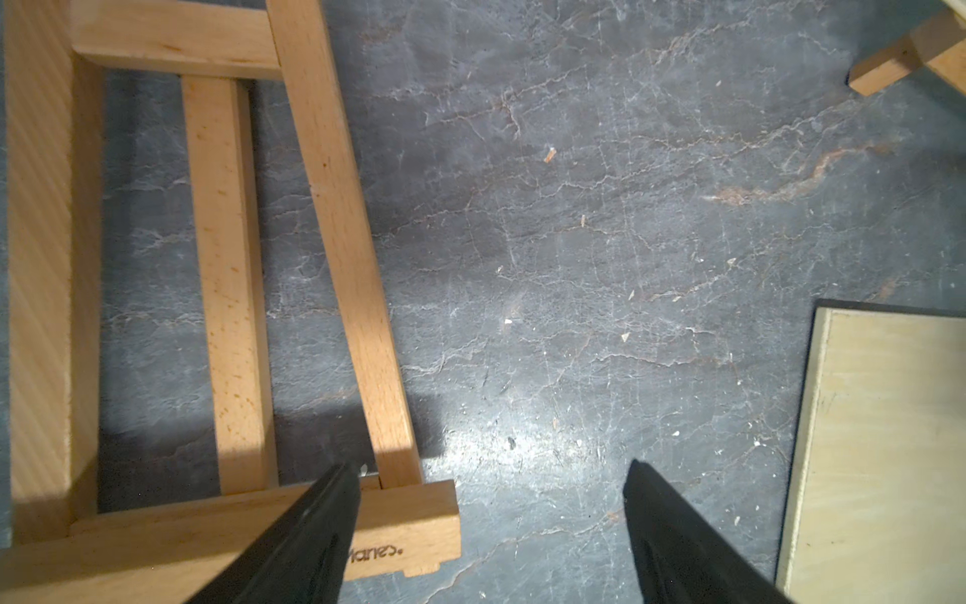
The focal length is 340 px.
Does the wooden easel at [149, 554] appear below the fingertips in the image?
yes

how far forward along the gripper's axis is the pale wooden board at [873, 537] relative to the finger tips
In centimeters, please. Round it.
9

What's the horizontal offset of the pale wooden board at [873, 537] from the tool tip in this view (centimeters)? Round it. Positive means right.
31

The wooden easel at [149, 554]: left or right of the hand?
left

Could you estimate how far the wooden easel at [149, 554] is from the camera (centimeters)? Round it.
12

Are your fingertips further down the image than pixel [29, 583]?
no

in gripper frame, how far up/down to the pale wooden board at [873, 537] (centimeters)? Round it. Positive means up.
-20

